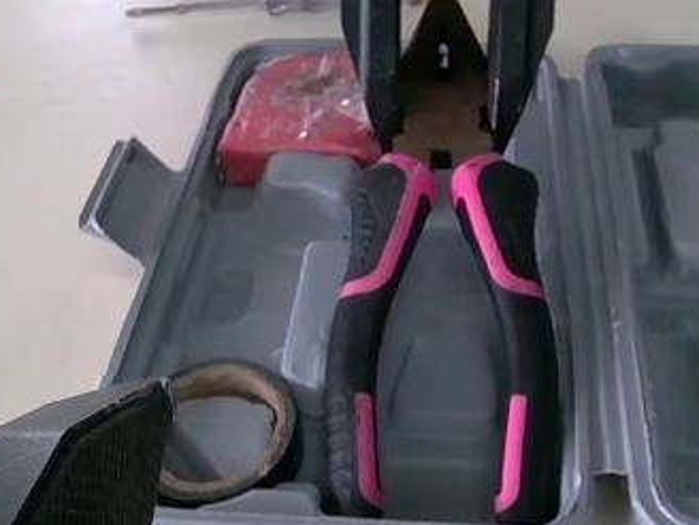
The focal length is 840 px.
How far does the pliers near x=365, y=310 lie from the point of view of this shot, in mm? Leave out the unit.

211

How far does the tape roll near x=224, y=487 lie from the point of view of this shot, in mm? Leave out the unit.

192

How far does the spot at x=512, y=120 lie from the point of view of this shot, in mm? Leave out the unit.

233

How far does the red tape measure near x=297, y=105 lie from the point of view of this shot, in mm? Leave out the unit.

291

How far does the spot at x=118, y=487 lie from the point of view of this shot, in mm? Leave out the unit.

83

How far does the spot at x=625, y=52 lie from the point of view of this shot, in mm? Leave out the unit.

300

